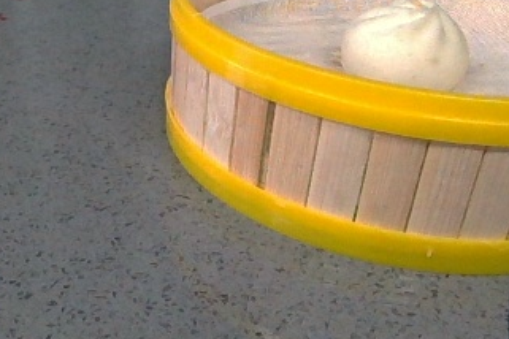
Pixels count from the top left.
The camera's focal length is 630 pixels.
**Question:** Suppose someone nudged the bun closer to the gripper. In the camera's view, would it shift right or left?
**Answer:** left

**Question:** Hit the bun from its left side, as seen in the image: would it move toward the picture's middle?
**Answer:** no

